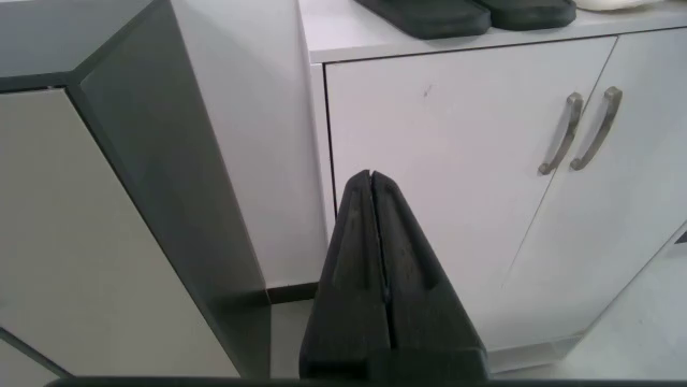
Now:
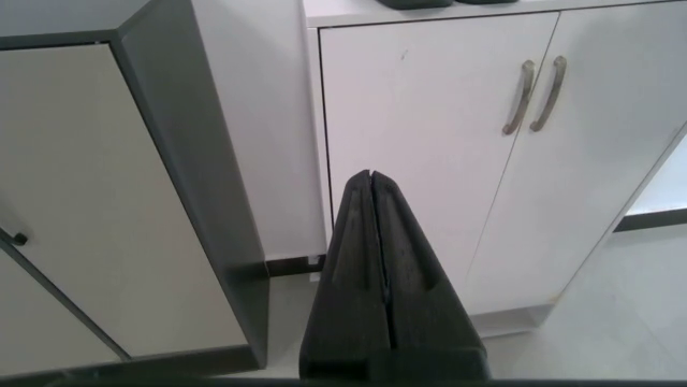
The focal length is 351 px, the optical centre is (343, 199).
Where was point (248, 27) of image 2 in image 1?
[244, 46]
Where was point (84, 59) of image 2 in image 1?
[33, 111]
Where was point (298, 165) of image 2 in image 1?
[302, 191]
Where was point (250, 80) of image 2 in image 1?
[248, 103]
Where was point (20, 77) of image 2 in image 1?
out of view
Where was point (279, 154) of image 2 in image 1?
[281, 180]
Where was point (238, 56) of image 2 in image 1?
[234, 78]
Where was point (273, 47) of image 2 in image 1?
[272, 68]
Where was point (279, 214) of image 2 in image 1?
[282, 241]
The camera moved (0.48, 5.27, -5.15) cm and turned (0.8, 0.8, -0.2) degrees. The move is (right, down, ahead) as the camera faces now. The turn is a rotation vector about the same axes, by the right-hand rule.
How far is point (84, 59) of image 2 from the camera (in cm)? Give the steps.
In image 1: (33, 111)
Lens distortion: small
Corrected for the turn = (33, 111) rotated by (-0.8, -0.8, 0.2) degrees = (26, 114)
Parallax in x = 26 - 84 = -58 px
Pixels from centre = 26 - 343 = -317 px
Depth = (focal length * move right - pixels from centre * move ahead) / parallax = (351 * 0.48 - (-317) * (-5.15)) / (-58) = (168.48 - 1632.55) / (-58) = -1464.07 / (-58) = 25.2 cm
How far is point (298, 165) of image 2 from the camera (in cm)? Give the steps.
In image 1: (302, 191)
Lens distortion: small
Corrected for the turn = (302, 191) rotated by (-0.8, -0.8, 0.2) degrees = (297, 196)
Parallax in y = 196 - 165 = 31 px
Pixels from centre = 196 - 199 = -3 px
Depth = (focal length * move down - pixels from centre * move ahead) / parallax = (351 * 5.27 - (-3) * (-5.15)) / 31 = (1849.77 - 15.45) / 31 = 1834.32 / 31 = 59.2 cm
